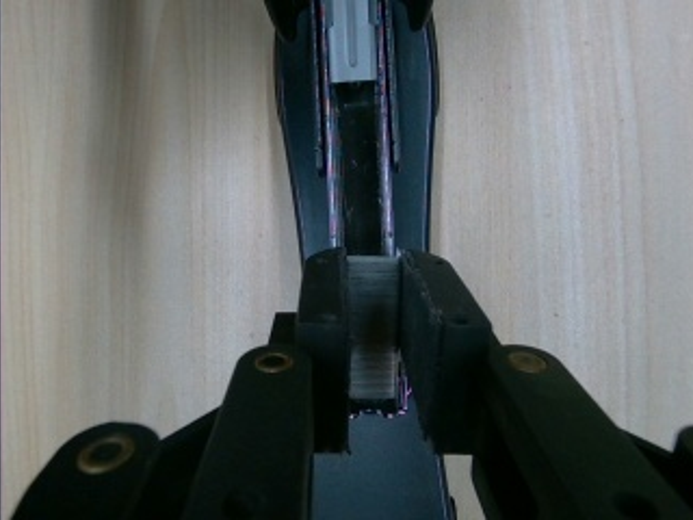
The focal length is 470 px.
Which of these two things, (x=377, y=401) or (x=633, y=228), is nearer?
(x=377, y=401)

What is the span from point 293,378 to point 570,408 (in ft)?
0.122

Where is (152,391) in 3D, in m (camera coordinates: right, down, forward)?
(-0.070, 0.047, 0.167)

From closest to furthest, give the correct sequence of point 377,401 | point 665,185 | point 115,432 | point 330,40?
point 115,432 < point 377,401 < point 330,40 < point 665,185

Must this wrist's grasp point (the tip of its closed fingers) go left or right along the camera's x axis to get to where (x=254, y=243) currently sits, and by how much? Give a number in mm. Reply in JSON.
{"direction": "left", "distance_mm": 38}

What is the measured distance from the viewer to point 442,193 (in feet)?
0.533

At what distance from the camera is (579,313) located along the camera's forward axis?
0.159 meters

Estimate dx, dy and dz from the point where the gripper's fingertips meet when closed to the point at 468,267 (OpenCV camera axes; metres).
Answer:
(0.036, -0.004, 0.049)

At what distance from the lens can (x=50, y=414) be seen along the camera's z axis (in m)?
0.169

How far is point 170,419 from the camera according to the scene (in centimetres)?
16.6

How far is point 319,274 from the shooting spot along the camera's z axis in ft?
0.294

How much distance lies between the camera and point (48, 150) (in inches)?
6.75

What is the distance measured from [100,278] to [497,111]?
0.152 meters

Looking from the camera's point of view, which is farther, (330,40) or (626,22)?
(626,22)

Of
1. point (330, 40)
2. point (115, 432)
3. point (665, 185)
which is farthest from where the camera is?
point (665, 185)

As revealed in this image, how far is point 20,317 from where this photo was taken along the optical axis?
0.171 metres

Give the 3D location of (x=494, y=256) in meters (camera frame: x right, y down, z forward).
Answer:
(0.050, -0.001, 0.161)

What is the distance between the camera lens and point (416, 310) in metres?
0.088

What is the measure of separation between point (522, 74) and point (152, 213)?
138mm

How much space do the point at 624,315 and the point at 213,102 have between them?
15.9 cm

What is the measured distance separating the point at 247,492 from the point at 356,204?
0.071 metres

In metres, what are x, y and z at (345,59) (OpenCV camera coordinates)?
(0.000, -0.053, 0.124)

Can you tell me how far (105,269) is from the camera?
169mm

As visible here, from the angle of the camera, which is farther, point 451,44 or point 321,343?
point 451,44

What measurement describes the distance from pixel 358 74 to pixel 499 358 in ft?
0.275

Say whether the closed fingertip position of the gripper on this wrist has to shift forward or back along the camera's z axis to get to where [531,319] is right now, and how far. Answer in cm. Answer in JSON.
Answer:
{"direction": "forward", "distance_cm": 4.8}

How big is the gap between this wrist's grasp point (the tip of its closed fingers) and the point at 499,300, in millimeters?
67
